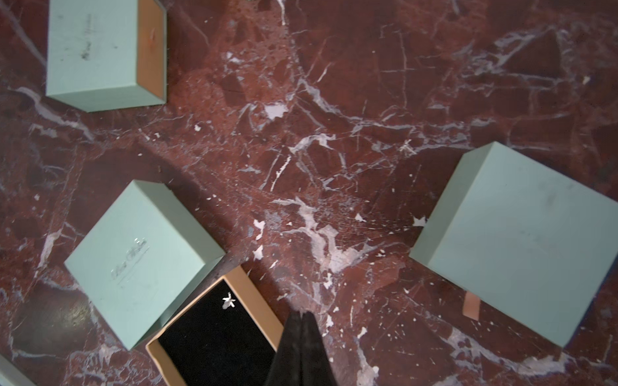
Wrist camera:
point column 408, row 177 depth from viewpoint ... 19.5 centimeters.
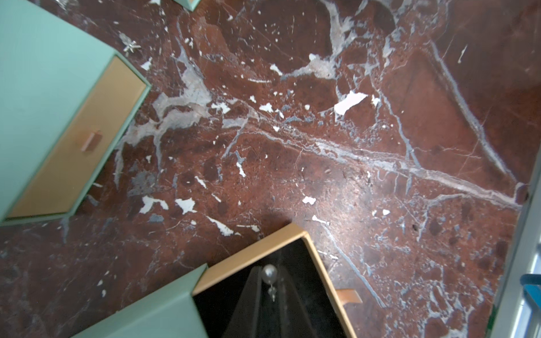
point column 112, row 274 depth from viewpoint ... 11.8 centimeters.
